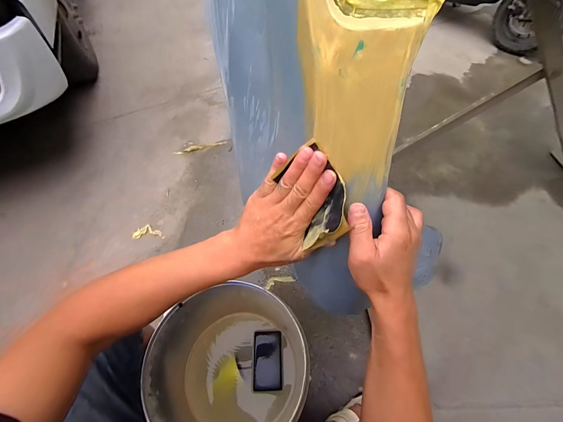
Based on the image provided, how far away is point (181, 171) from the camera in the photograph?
3.964 ft

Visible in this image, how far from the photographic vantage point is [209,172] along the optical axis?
120.9cm

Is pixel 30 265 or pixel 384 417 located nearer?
pixel 384 417

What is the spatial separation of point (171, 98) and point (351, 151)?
1548 mm

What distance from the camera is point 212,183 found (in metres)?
1.182

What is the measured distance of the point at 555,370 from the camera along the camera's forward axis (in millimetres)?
762

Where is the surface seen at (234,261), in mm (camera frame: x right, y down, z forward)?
(-55, 59, 323)

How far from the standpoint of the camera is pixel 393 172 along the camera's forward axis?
1.104m

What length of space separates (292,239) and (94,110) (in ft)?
5.095

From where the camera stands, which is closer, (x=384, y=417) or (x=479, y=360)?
(x=384, y=417)

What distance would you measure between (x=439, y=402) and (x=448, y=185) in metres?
0.778

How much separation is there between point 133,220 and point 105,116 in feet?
2.186

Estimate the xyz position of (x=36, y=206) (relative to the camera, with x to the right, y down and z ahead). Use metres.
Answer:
(-0.965, -0.018, 1.087)

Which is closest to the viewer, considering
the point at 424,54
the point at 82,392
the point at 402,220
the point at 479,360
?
the point at 402,220

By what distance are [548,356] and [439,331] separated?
0.283 meters

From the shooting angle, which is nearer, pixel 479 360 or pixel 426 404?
pixel 426 404

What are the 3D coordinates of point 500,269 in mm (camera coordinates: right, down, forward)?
(741, 200, 937)

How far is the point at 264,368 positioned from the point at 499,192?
3.772 ft

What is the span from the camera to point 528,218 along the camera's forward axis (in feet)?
3.341

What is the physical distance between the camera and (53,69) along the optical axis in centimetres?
89.0

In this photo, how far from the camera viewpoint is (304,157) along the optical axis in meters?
0.279

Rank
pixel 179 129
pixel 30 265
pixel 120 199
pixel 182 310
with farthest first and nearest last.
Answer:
pixel 179 129 → pixel 120 199 → pixel 30 265 → pixel 182 310

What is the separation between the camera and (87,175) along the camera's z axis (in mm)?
1188
